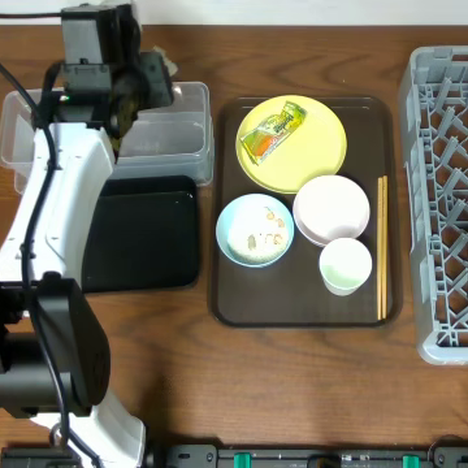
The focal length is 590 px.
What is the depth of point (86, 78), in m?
0.61
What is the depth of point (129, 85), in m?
0.68
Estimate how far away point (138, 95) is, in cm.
69.5
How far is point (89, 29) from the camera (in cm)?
59.2
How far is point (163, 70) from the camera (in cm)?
72.6
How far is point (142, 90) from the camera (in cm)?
70.7
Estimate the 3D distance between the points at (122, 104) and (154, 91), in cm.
14.1
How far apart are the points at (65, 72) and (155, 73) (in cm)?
13.9
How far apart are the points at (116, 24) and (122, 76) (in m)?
0.07
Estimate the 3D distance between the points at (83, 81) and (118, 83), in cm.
5.1
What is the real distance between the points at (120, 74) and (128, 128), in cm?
9.1
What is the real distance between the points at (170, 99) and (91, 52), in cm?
15.1
